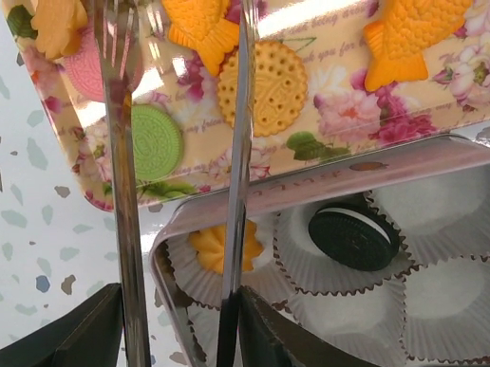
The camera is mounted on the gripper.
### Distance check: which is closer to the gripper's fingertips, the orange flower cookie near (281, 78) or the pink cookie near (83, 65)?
the orange flower cookie

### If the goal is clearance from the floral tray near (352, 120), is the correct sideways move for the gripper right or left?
left

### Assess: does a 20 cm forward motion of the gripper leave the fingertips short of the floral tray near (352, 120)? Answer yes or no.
no

